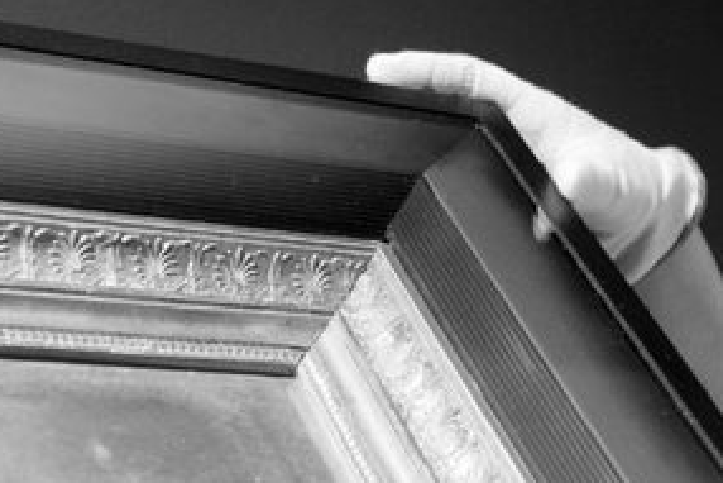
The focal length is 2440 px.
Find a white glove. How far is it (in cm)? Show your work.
Position in the image: (575, 155)
Endpoints: (375, 54), (686, 228)
Span in pixels = sqrt((686 - 375)^2 + (228 - 54)^2) = 356 px
True span: about 17.0 cm
Depth = focal length * true span / span in pixels = 2440 * 17.0 / 356 = 116.5 cm
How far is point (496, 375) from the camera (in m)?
0.919
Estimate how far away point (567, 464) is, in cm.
89.3
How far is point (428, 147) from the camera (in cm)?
99.2
